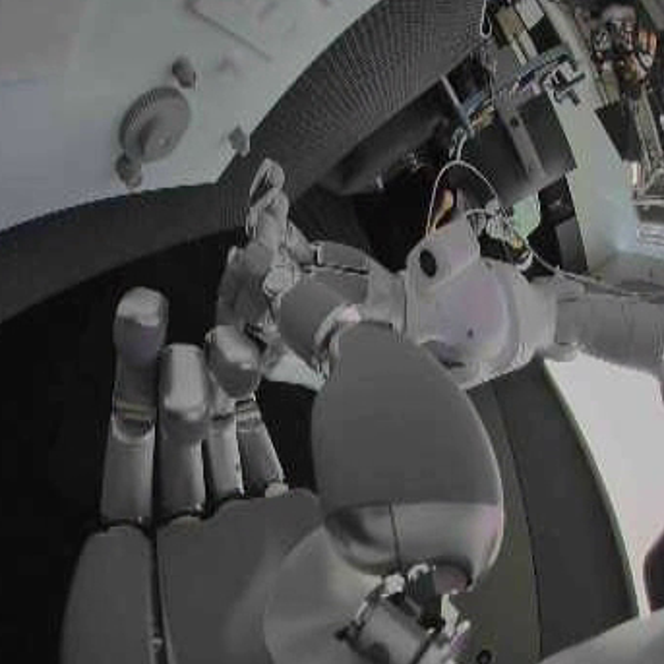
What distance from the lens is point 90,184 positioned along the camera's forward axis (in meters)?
0.15

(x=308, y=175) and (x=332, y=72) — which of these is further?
(x=308, y=175)

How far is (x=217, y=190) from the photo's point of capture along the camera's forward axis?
0.36 meters

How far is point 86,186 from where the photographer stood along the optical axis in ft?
0.47

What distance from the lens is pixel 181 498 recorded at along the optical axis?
0.247 feet

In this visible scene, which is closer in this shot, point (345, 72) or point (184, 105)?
point (184, 105)

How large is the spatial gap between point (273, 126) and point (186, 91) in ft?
0.57

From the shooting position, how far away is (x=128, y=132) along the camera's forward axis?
0.13 meters

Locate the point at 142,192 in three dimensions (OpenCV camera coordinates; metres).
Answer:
(-0.199, -0.125, 0.220)

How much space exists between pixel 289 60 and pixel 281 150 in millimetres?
193

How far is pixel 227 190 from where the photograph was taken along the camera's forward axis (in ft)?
1.27

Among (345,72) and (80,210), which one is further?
(345,72)

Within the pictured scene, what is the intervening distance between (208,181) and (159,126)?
0.17 meters

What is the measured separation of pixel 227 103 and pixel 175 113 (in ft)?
0.23

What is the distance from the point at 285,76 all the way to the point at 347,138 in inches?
14.22

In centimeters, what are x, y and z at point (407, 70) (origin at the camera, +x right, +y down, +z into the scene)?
(14.9, -37.2, 38.1)

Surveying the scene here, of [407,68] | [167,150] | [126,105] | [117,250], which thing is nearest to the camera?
[126,105]

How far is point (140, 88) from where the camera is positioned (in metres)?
0.12

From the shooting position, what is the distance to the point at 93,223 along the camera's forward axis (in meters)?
0.19

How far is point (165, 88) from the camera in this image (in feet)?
0.44

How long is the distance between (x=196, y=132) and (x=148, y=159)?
0.226 ft

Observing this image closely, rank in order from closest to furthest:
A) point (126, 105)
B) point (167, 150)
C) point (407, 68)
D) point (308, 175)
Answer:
1. point (126, 105)
2. point (167, 150)
3. point (407, 68)
4. point (308, 175)

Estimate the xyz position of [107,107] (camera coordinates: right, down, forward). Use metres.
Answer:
(-0.144, -0.126, 0.109)
